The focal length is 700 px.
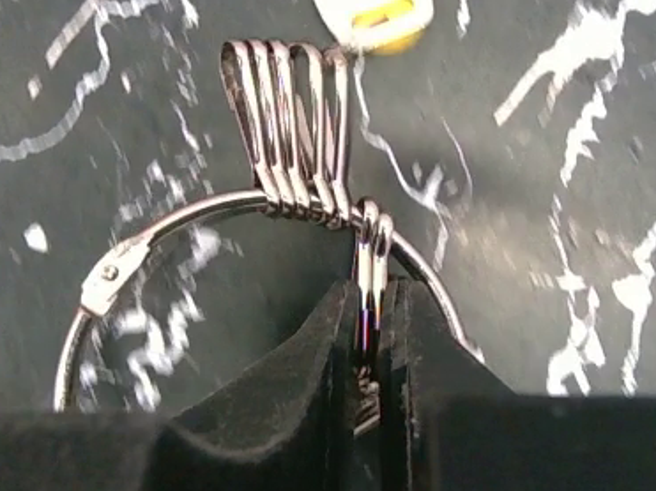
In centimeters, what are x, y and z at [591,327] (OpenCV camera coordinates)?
(6.0, 1.9, 15.3)

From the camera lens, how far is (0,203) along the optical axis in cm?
16.2

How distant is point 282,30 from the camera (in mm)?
156

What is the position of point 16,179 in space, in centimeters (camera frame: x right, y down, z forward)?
(-6.8, -1.5, 16.2)

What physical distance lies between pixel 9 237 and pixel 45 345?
0.082ft

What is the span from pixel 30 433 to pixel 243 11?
134mm

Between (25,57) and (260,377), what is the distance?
10.5 centimetres

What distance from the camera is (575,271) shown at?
0.501ft

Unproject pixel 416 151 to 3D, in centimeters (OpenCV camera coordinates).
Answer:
(2.0, -2.1, 15.5)

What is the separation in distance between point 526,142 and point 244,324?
75 millimetres

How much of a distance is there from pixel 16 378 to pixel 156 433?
0.139m

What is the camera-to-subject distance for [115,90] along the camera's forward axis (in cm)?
16.0

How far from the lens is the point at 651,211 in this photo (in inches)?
5.94

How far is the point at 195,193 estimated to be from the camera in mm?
159

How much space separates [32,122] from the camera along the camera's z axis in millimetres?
161

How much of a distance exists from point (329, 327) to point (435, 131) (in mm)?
59

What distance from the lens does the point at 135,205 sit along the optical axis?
160mm

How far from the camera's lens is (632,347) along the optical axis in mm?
152
